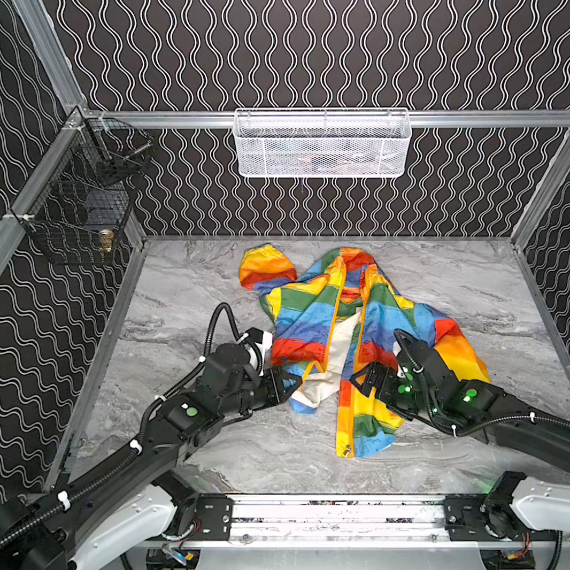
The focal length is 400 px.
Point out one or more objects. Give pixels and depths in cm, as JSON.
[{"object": "brass object in basket", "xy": [106, 233], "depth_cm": 82.7}, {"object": "aluminium front rail", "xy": [292, 523], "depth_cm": 76.3}]
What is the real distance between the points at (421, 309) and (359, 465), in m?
0.410
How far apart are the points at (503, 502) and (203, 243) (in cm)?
97.4
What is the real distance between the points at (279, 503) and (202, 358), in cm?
37.7
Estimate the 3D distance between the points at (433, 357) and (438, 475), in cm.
33.2
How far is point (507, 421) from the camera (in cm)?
54.8
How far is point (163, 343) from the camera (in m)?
0.996
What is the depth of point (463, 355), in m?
0.920
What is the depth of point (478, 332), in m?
1.019
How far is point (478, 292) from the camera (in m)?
1.099
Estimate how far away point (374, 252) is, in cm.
119.4
